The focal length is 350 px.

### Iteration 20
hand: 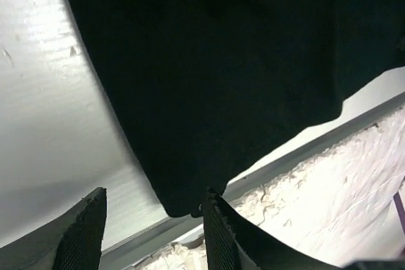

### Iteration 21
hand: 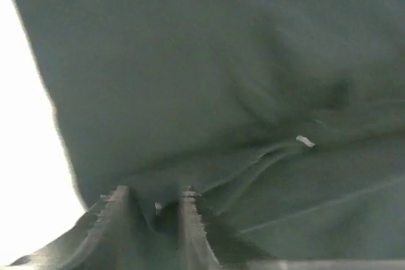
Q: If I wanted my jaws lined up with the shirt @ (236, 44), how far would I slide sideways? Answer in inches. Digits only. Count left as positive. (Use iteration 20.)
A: -1.6
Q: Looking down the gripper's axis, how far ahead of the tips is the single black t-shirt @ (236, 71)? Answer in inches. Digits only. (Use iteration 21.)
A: 2.7
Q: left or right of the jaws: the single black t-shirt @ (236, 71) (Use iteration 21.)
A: right
